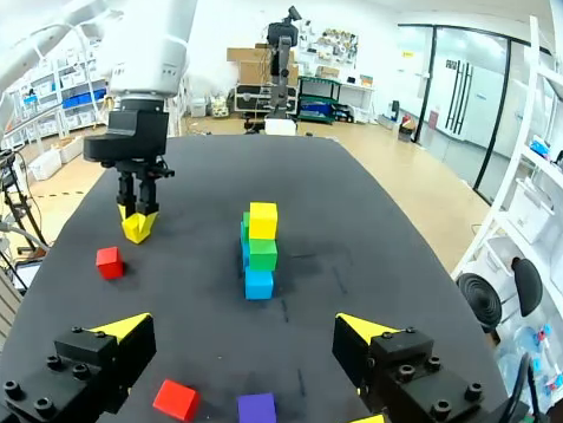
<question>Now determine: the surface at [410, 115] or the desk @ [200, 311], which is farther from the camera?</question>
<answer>the surface at [410, 115]</answer>
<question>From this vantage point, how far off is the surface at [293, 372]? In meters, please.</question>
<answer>0.21 m</answer>
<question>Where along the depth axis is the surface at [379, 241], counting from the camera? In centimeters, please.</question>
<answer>40 cm</answer>
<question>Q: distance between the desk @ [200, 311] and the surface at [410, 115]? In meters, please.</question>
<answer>4.88 m</answer>
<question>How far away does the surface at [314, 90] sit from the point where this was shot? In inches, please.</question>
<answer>154 in</answer>
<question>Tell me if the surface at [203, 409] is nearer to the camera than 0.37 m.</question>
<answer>yes</answer>
